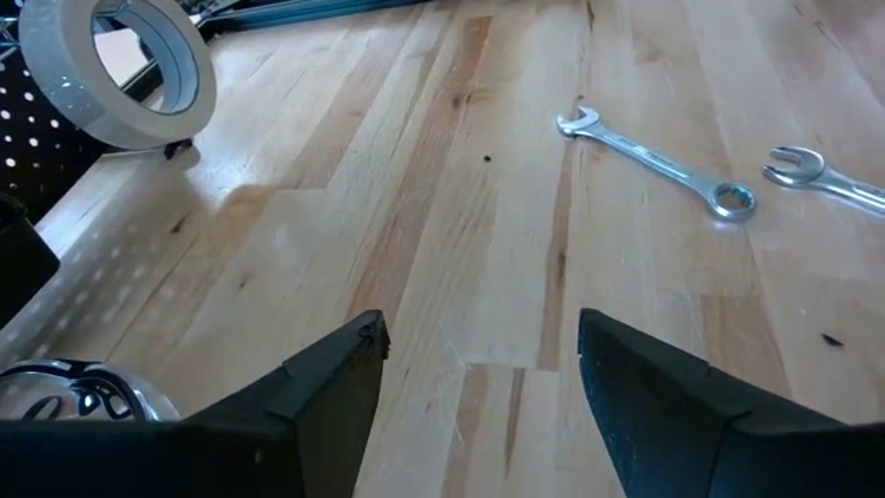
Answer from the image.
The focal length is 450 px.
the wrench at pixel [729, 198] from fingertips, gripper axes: 0.143m right / 0.001m up / 0.141m forward.
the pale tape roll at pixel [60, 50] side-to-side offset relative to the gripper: 0.240m left.
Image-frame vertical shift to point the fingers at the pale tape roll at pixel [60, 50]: Up.
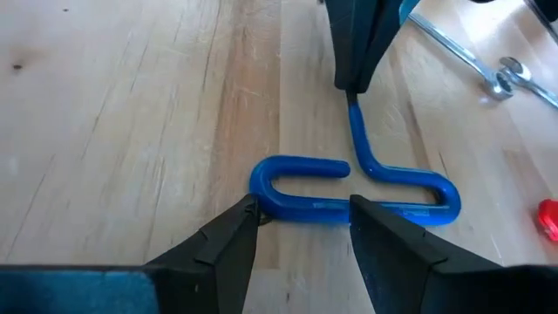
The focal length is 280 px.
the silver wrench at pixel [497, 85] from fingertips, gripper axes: 0.151m right / 0.036m up / 0.118m forward.
